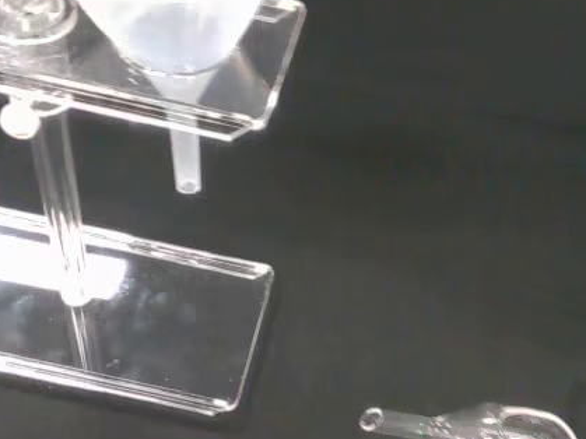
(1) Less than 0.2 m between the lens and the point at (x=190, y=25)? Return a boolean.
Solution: false
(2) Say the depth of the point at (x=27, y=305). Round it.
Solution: That's 0.46 m.
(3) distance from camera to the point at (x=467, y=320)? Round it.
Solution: Close to 0.48 m.
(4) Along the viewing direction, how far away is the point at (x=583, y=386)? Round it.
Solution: Around 0.46 m.
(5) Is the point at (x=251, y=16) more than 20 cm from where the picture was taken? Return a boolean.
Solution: true
